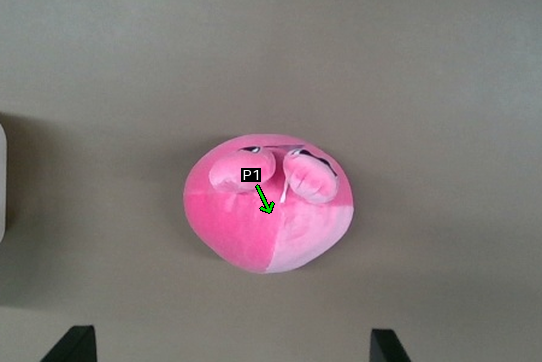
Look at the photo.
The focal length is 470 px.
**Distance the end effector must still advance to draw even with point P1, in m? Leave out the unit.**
0.278

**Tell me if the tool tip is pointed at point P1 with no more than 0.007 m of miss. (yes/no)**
no

